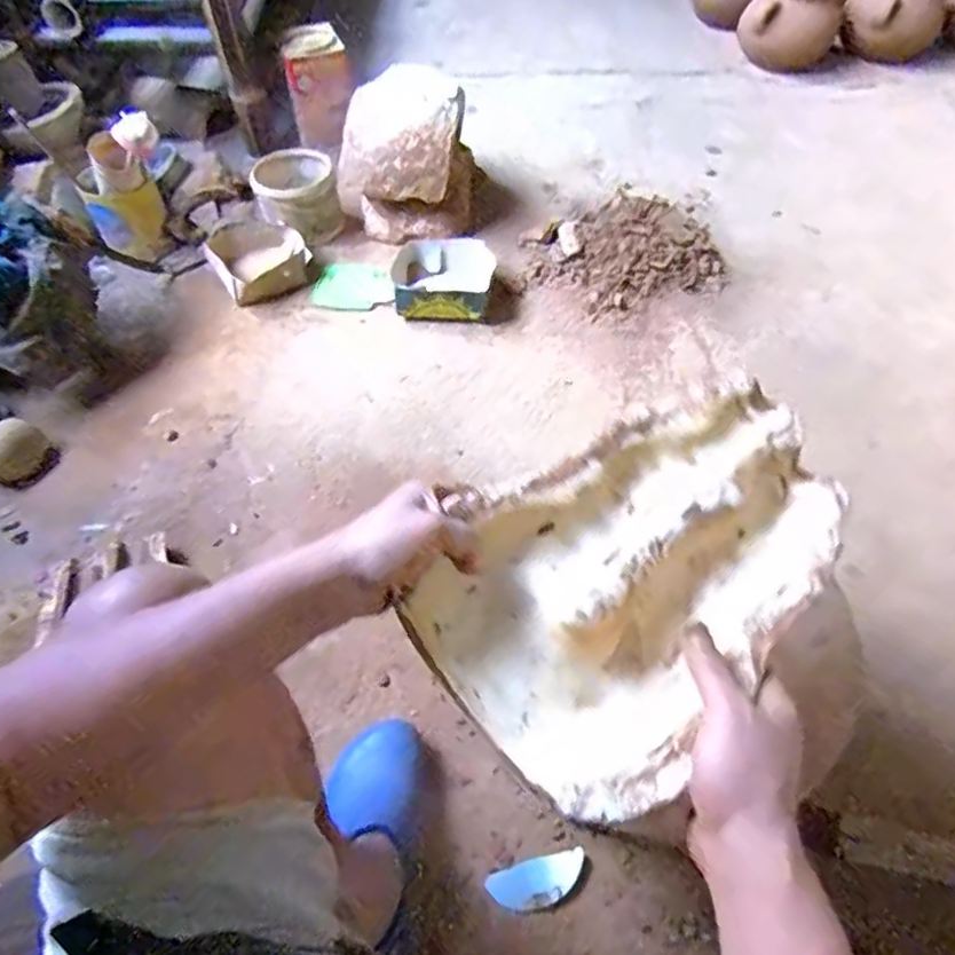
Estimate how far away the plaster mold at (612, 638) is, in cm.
48.2
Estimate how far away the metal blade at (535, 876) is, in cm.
77.3
